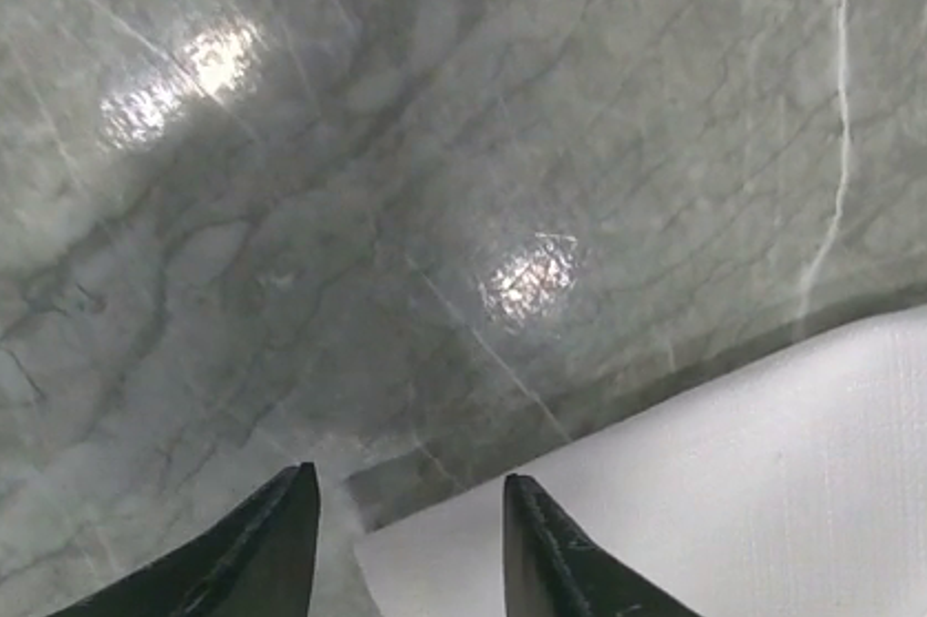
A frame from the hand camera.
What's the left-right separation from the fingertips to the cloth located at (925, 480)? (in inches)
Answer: Right by 4.4 inches
